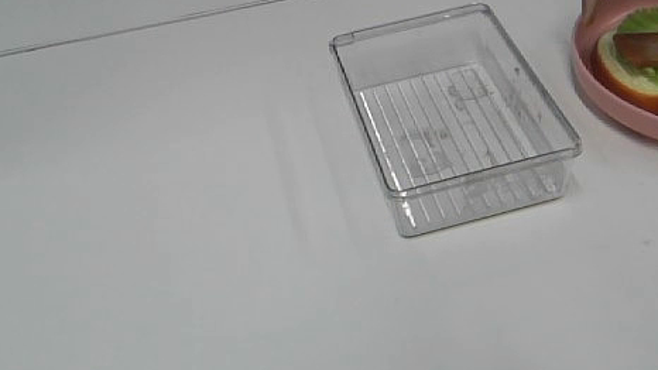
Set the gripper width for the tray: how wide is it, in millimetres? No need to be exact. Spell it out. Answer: One hundred thirty-nine millimetres.
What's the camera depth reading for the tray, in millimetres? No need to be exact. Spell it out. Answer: Five hundred fifty-nine millimetres.
